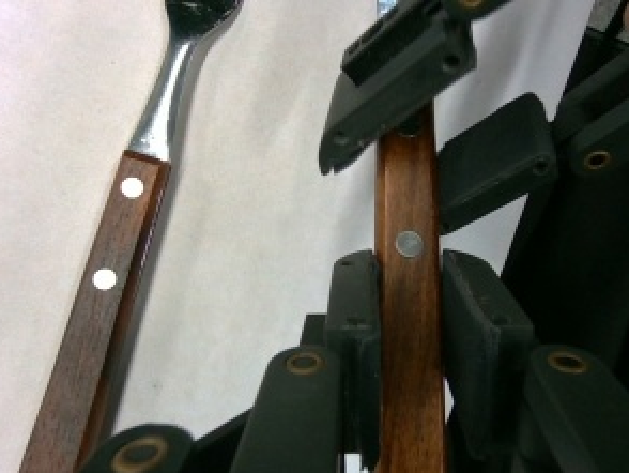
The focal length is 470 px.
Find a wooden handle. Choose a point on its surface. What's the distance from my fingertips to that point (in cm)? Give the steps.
Where the fingertips would meet: pixel (409, 288), depth ≈ 11.4 cm
Wooden handle: pixel (75, 401), depth ≈ 12.4 cm
Ahead = object depth − fingertip depth = 12.4 − 11.4 = 1.0 cm
Right of the fingertips ≈ -8.9 cm
Down from the fingertips ≈ 3.1 cm
Straight-line distance = √(ahead² + right² + down²) = √(1.0² + (-8.9)² + 3.1²) = 9.5 cm
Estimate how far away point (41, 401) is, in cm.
13.2
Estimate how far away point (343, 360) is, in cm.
7.0
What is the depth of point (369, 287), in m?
0.08
